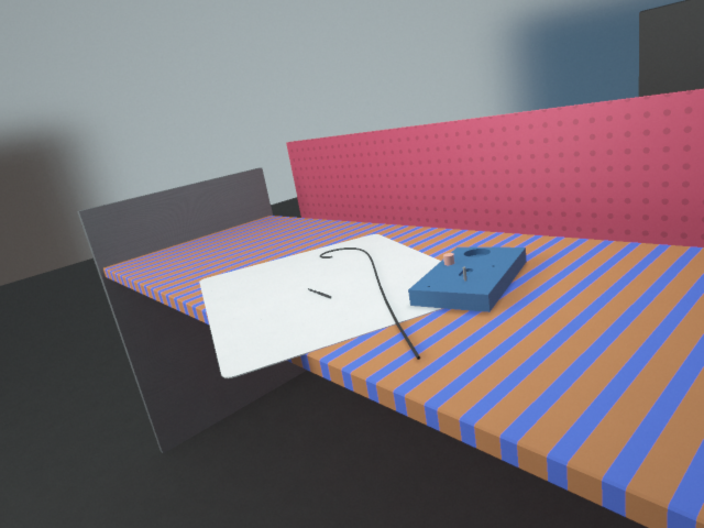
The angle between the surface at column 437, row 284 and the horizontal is 0°.
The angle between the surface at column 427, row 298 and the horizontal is 90°.
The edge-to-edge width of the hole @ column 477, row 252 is 4.5 centimetres.
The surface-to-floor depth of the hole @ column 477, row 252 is 1.1 centimetres.
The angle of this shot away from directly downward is 73°.
